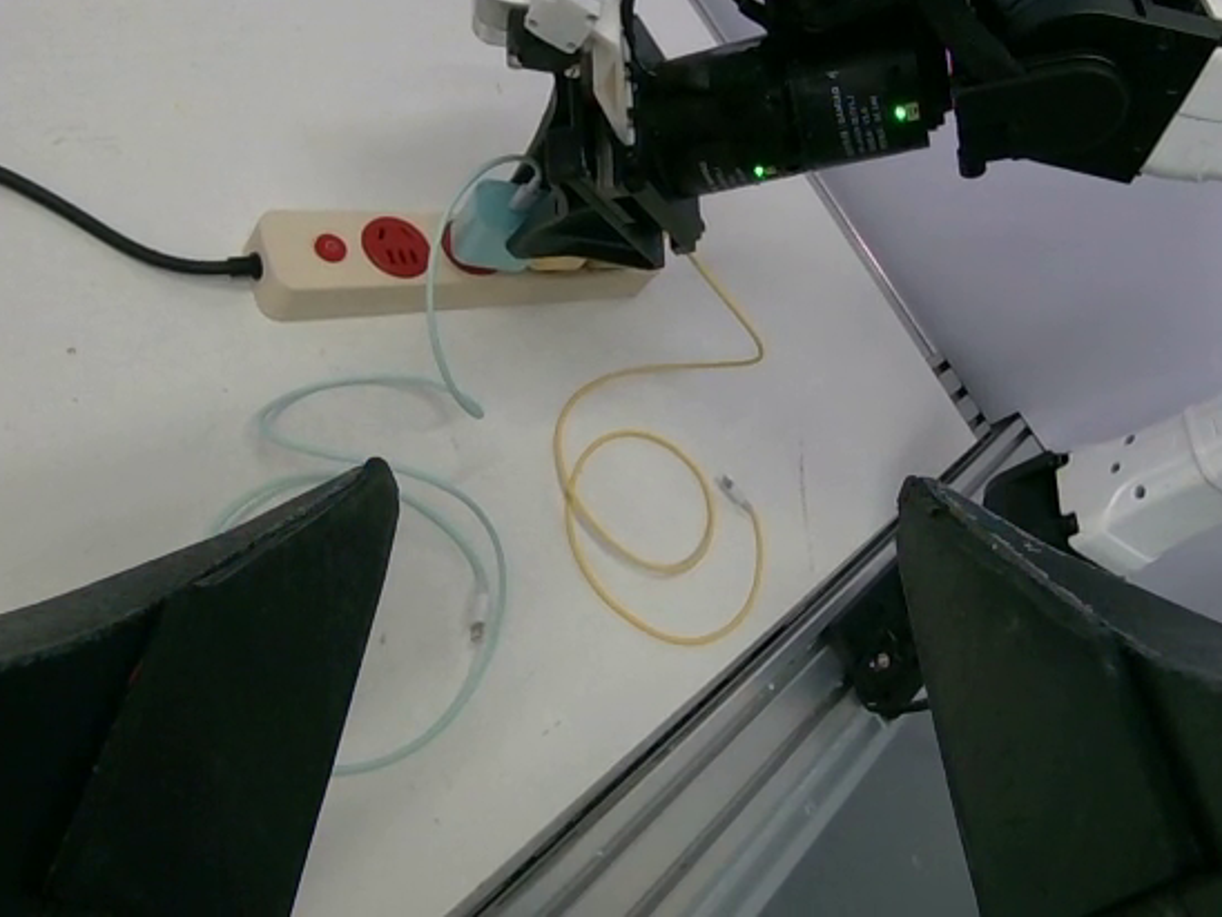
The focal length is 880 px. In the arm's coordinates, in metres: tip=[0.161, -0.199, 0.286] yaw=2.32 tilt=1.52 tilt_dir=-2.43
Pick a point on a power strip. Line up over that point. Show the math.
Power strip: at (333, 264)
Where the gripper would land: (236, 771)
Gap right in the image ~ -0.029 m (as if seen from straight overhead; perspective puts the point's pixel right of the landing spot)
Gap up in the image ~ 0.223 m
Image right, in the arm's axes = (cos(yaw), sin(yaw)) = (cos(2.32), sin(2.32)) = (-0.681, 0.732)
Image up, in the arm's axes = (-sin(yaw), cos(yaw)) = (-0.732, -0.681)
Move = gap right * image right + gap up * image up = -0.029 * (-0.681, 0.732) + 0.223 * (-0.732, -0.681) = (-0.143, -0.173) m
New position = tip + move = (0.161, -0.199) + (-0.143, -0.173) = (0.018, -0.372) m
Distance to move = sqrt((-0.143)**2 + (-0.173)**2) = 0.224 m
Lined up to begin with (within 0.02 m)? 0.224 >= 0.02, so no
